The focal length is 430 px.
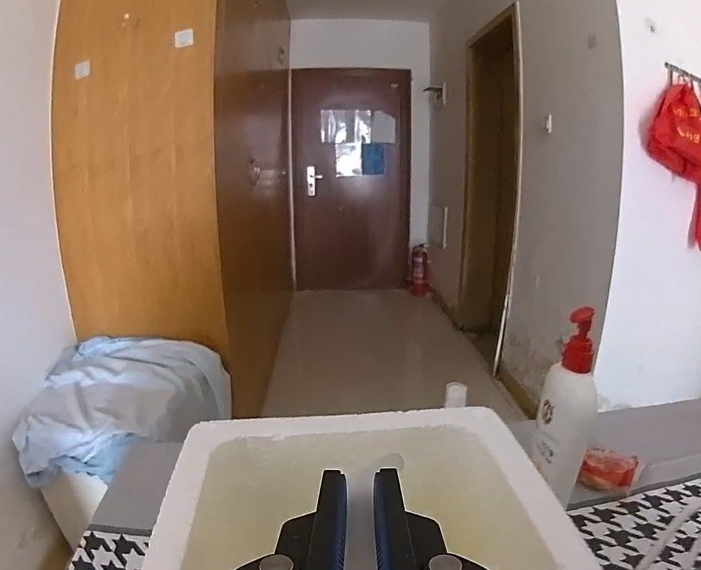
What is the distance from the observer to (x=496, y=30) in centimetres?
201.7

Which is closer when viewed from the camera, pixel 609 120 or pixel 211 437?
pixel 211 437

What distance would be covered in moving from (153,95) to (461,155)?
215.0 cm

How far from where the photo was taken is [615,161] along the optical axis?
1191 mm

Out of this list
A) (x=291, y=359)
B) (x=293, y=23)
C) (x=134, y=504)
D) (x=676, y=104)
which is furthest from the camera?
(x=293, y=23)

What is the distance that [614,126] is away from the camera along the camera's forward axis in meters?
1.175

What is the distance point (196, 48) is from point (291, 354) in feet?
6.102

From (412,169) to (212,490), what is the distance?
147.97 inches

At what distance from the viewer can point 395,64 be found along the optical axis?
3.471 m

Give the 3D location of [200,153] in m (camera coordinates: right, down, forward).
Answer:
(-0.444, -0.414, 1.201)

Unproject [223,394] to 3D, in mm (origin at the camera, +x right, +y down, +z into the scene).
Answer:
(-404, 337, 1280)

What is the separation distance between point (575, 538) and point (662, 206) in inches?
59.06

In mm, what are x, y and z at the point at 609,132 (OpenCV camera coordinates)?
(864, -567, 1209)

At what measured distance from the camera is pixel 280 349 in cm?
261.3

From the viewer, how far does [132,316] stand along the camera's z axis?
131.1 cm

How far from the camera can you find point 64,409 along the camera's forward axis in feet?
3.116

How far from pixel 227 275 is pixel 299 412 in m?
0.836

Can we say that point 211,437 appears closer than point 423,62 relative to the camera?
Yes

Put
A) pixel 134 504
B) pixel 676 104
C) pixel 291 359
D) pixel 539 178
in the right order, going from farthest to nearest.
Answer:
pixel 291 359 > pixel 539 178 > pixel 676 104 > pixel 134 504

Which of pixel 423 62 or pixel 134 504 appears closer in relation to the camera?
pixel 134 504

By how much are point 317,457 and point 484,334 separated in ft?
8.805

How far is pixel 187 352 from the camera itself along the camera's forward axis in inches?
49.38

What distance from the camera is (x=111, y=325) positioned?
1313 millimetres
